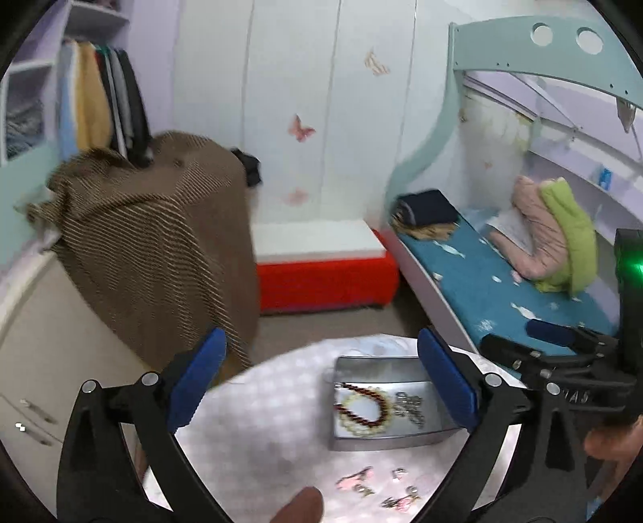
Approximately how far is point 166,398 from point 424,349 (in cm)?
10.6

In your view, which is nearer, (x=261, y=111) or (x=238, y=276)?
(x=238, y=276)

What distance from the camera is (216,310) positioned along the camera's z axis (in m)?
0.544

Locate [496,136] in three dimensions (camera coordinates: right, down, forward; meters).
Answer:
(1.124, -0.790, 1.148)

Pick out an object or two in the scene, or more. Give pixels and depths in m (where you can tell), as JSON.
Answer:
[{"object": "dark red bead bracelet", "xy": [364, 402]}, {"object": "grey metal box", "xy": [364, 365], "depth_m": 0.254}, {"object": "silver chain necklace", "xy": [409, 406]}]

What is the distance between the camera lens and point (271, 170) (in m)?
1.134

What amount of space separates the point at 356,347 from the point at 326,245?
814 mm

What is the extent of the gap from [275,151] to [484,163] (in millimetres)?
1288

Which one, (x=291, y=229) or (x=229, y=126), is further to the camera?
(x=291, y=229)

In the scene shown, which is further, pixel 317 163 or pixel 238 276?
pixel 317 163

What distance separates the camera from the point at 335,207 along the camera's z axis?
131.2cm

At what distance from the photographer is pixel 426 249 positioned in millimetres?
1083

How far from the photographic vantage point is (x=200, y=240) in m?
0.488

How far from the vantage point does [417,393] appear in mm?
269

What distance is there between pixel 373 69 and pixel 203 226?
1047mm

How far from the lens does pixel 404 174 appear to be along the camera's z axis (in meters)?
1.229

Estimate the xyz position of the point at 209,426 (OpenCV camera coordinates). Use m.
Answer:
(-0.132, 0.195, 0.218)

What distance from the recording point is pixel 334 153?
3.736 ft
